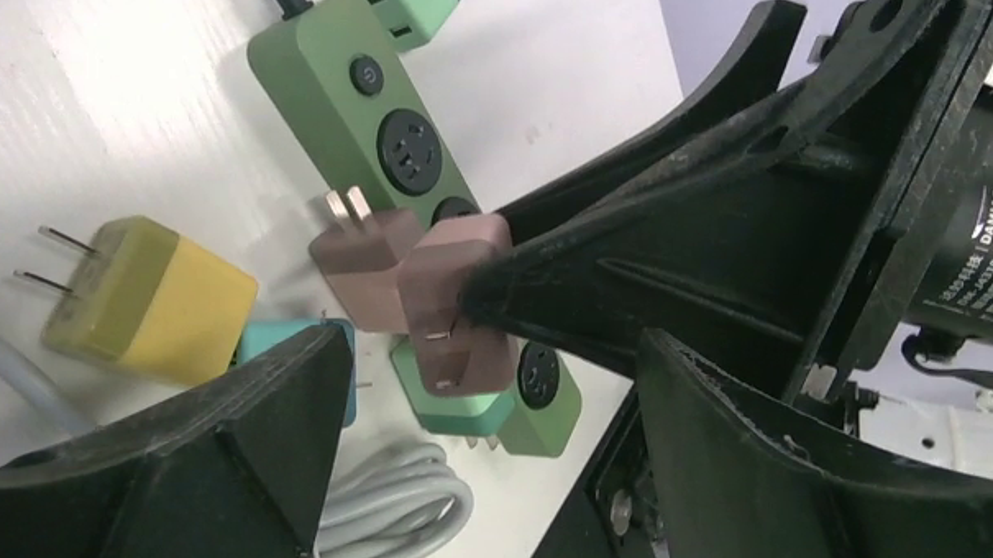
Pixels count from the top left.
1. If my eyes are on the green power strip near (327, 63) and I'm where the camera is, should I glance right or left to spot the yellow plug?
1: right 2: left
2
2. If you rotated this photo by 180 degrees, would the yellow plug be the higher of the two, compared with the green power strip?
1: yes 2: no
1
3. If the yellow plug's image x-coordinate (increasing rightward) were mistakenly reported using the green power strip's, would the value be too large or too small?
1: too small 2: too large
2
